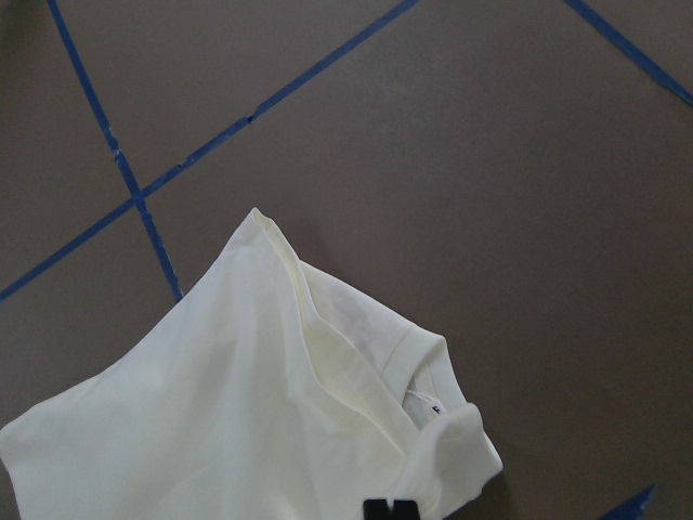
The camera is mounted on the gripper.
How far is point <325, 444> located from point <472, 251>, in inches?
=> I'd say 6.2 in.
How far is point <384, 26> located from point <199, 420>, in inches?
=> I'd say 14.0 in.
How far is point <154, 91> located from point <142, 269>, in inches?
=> I'd say 7.2 in.
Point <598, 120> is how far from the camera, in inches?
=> The camera is 13.5 in from point <598, 120>.
